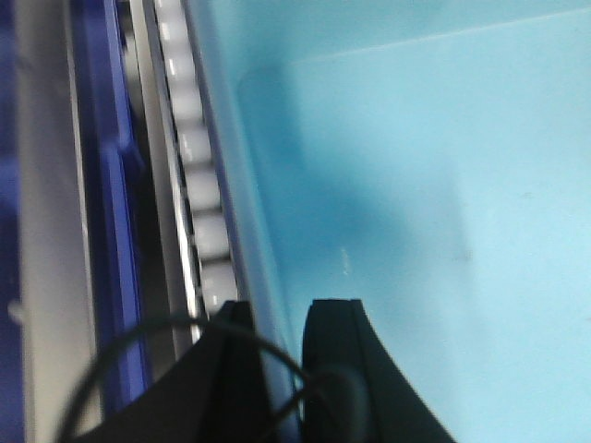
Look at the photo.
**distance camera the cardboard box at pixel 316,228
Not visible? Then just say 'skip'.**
skip

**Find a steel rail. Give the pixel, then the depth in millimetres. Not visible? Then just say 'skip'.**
51,232, 241 millimeters

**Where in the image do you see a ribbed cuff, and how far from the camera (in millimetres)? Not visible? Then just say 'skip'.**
skip

